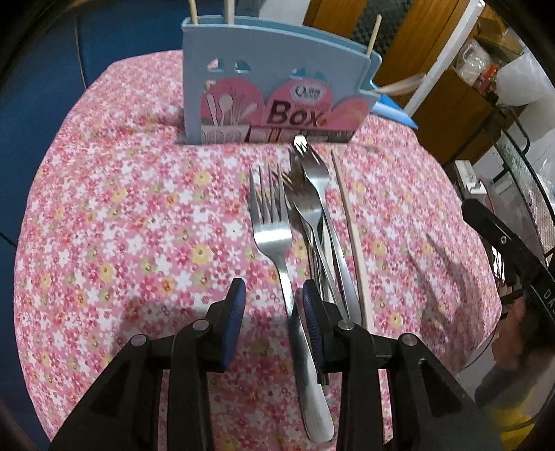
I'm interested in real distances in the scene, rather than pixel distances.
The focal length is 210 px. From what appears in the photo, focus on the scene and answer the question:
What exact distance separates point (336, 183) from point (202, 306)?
0.15 meters

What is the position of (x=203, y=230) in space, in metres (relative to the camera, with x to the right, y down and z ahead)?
(-0.049, -0.001, 0.137)

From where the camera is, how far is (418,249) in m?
0.17

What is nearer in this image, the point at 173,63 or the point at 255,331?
the point at 255,331

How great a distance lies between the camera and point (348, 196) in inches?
6.92

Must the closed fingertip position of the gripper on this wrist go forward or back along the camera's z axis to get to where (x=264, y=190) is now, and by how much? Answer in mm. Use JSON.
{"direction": "forward", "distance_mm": 33}

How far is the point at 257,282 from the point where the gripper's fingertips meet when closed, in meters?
0.01

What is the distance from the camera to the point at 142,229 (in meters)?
0.13

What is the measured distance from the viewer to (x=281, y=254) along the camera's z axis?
0.465 feet

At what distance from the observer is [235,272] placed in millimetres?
130

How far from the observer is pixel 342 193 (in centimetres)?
17.8

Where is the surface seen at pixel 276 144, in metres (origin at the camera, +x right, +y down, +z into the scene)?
(0.000, -0.085, 0.195)

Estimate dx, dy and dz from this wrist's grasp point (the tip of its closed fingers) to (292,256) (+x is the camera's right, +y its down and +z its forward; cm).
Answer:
(1.1, -1.8, 1.4)

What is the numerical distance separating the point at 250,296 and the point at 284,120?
0.484 ft

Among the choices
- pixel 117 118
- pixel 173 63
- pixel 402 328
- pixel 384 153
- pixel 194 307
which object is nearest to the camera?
pixel 194 307

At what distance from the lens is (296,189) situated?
163mm

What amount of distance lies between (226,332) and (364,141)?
0.29 meters

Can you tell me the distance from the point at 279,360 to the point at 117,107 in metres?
0.31

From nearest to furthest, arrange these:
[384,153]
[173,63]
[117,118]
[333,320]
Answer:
[333,320], [117,118], [384,153], [173,63]

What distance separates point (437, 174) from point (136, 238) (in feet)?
1.28

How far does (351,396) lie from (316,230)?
11.7 centimetres

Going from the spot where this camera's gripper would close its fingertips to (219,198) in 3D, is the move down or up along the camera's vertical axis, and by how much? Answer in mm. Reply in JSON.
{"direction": "up", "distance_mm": 59}

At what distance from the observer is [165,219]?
5.26 inches

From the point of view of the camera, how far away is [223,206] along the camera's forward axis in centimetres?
14.9

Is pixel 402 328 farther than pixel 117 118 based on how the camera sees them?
No

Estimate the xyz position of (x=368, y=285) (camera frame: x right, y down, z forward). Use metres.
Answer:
(0.068, 0.040, 0.143)
